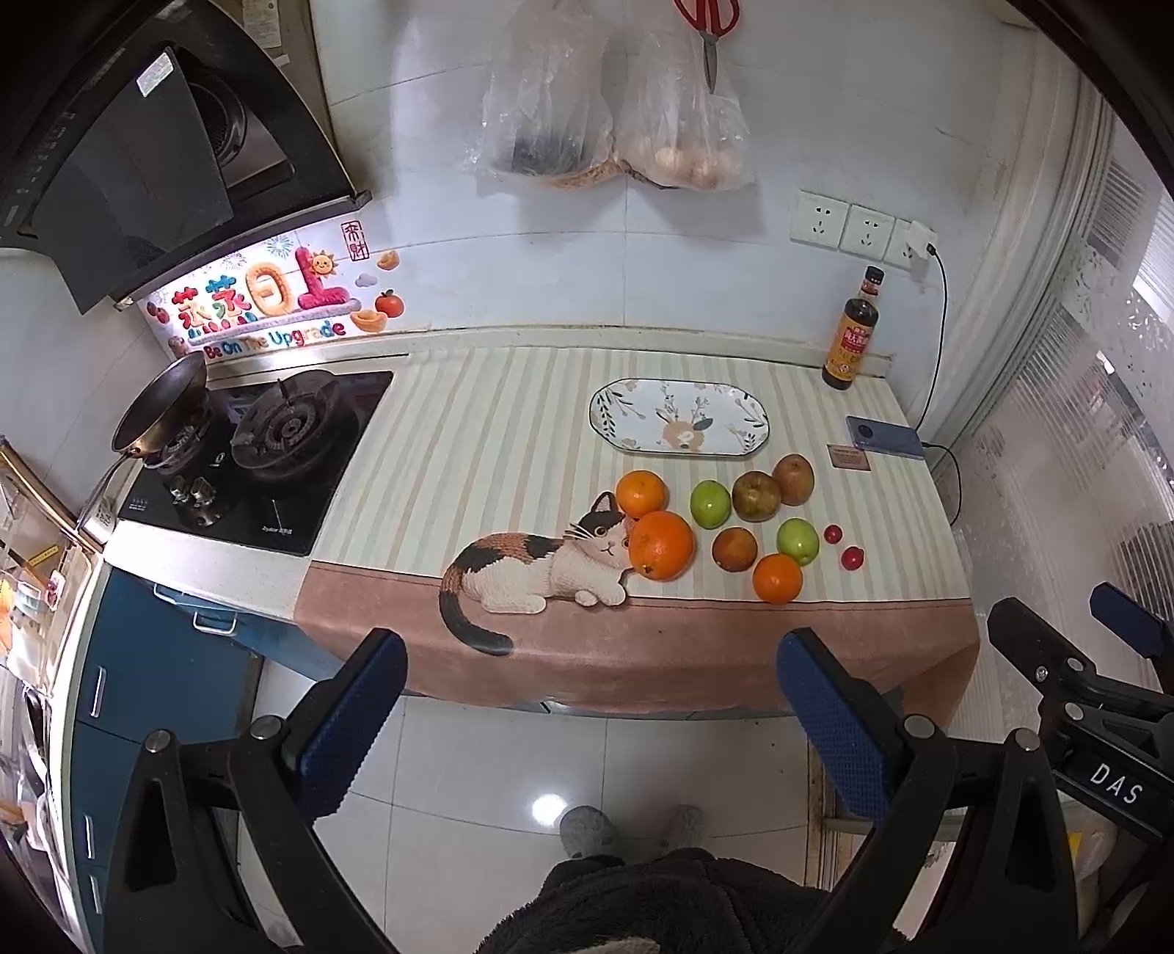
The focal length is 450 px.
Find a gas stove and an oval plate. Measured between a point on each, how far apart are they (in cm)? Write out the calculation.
Gas stove: at (250, 472), depth ~ 65.5 cm
Oval plate: at (642, 415), depth ~ 68.6 cm
Difference across the image ~ 71.0 cm
Depth difference = 68.6 - 65.5 = 3.1 cm
Distance = sqrt(difference across the image**2 + depth difference**2) = sqrt(71.0**2 + 3.1**2) = 71.1 cm
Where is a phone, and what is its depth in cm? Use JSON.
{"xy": [870, 435], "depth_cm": 66.0}
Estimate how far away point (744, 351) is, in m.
0.770
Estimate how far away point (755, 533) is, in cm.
57.0
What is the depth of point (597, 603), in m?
0.523
